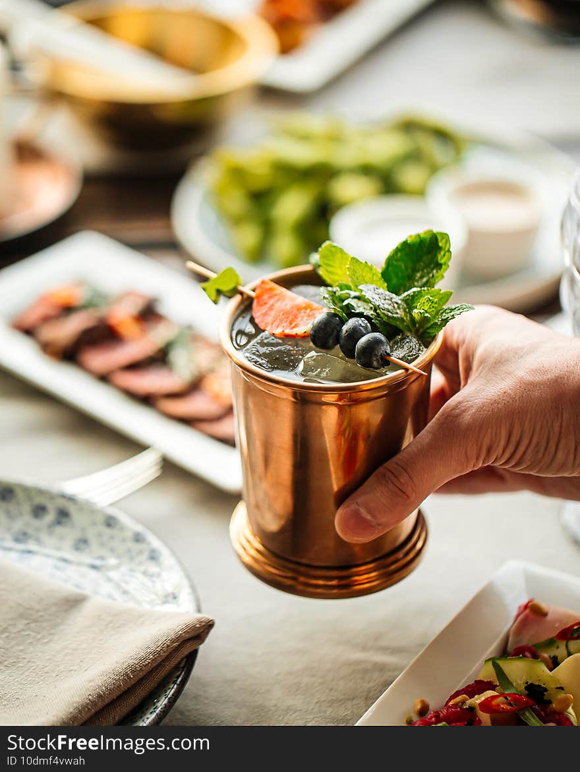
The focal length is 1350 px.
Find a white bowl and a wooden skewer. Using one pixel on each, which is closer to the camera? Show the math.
White bowl: at (394, 226), depth ≈ 76.8 cm
Wooden skewer: at (252, 295), depth ≈ 49.8 cm
Comparison: 49.8 < 76.8
Answer: wooden skewer
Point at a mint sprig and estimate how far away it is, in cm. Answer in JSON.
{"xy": [393, 286], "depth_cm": 49.9}
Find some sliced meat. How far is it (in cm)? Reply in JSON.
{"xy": [126, 350], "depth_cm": 70.2}
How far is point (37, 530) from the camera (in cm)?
56.7
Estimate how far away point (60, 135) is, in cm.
92.9
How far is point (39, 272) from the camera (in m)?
0.763
